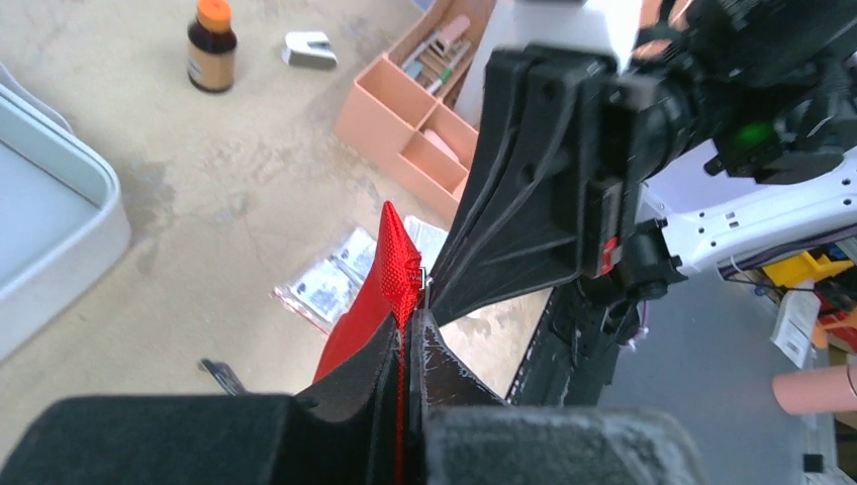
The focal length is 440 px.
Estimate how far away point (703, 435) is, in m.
0.604
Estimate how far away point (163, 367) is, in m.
0.358
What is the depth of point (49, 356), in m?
0.327
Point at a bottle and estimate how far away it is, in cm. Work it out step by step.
Location: (212, 37)
Edges: (189, 46), (235, 46)
Span in pixels = 235 - 189 = 46 px
Physical span: about 4.3 cm
Distance = focal length * physical span / span in pixels = 440 * 4.3 / 46 = 41.1 cm
